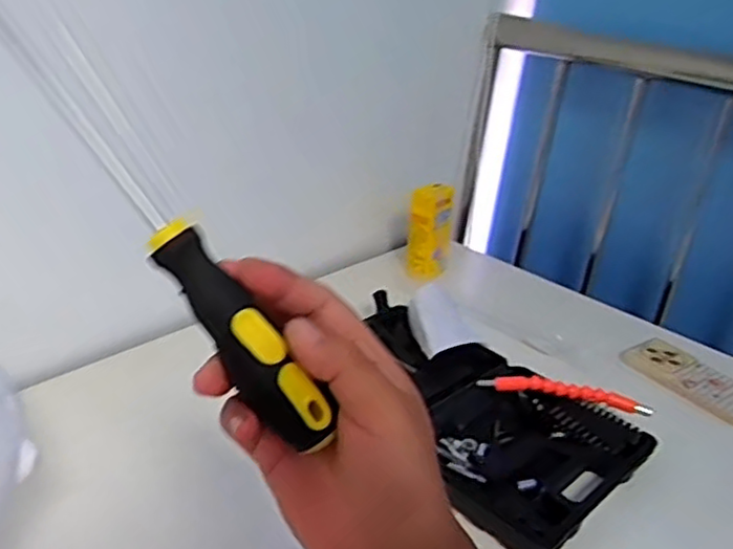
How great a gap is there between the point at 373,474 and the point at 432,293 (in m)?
0.65

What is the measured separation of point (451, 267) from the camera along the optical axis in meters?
1.07

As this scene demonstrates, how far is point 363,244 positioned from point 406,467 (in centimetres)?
83.1

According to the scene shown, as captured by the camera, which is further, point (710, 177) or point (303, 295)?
point (710, 177)

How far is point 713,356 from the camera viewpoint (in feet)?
2.96

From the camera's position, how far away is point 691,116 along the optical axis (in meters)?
1.04

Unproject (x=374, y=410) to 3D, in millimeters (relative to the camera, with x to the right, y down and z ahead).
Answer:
(3, 50, 259)

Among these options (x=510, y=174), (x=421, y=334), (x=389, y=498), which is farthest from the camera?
(x=510, y=174)

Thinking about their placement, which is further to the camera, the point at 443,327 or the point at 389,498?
the point at 443,327

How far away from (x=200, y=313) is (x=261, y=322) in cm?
2.4

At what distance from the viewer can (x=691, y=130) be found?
106.4cm

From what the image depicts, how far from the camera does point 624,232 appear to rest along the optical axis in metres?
1.25

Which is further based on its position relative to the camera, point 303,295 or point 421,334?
point 421,334

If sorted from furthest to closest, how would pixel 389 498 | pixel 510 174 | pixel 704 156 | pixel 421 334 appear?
pixel 510 174 > pixel 704 156 > pixel 421 334 > pixel 389 498

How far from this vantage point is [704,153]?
1096mm

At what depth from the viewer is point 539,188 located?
1247 millimetres

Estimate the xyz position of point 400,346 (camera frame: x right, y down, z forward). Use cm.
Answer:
(4.1, 8.7, 85.3)

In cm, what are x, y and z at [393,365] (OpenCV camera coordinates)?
(1.1, 3.8, 29.4)

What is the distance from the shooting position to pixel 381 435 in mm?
259

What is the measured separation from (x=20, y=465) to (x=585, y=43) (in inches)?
41.68

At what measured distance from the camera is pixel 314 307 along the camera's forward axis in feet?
0.95

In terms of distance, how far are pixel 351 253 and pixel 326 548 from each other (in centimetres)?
82.1

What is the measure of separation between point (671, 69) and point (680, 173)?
0.22 meters
